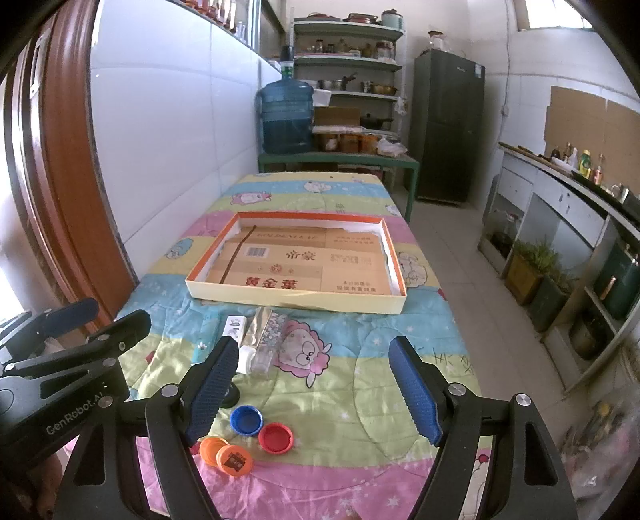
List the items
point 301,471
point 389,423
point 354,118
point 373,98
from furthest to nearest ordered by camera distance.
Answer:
point 373,98 → point 354,118 → point 389,423 → point 301,471

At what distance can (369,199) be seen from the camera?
2.093 ft

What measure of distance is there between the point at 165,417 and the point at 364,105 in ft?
8.346

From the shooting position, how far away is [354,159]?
1098 millimetres

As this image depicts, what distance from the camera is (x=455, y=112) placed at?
1.532 m

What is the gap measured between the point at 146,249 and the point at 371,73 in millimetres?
2495

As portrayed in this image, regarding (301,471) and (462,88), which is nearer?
(301,471)

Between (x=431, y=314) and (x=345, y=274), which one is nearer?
(x=431, y=314)

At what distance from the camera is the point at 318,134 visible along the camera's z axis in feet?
3.635

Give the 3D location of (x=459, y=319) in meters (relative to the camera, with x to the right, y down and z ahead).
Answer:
(0.651, 0.209, 0.971)

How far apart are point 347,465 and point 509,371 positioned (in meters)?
0.976

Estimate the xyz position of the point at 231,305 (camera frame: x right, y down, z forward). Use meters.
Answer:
(-0.115, 0.043, 0.318)

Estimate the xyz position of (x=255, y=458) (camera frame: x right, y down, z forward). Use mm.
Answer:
(-53, 164, 169)

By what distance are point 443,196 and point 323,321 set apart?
2259 millimetres

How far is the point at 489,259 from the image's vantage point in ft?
4.313

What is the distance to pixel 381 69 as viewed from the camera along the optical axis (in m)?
1.676

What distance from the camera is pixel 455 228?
1.694 metres

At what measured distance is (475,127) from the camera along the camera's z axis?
5.223ft

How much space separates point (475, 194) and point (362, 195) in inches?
81.46

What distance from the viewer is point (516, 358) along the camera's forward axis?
76.5cm

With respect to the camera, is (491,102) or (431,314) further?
(491,102)

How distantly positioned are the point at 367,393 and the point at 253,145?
1098mm

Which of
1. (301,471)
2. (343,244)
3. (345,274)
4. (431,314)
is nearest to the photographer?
(301,471)
